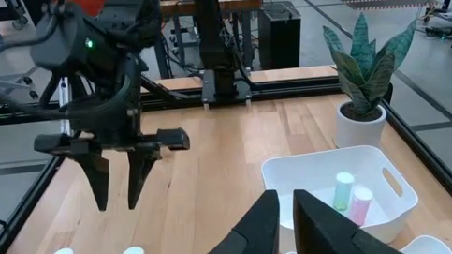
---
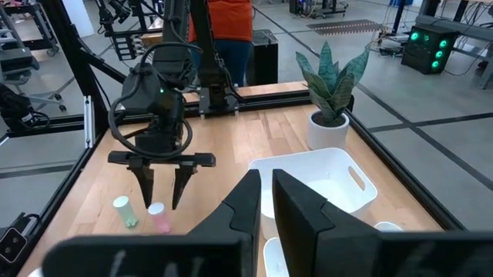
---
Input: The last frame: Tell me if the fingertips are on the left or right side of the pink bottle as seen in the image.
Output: right
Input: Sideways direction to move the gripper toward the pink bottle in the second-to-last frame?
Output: right
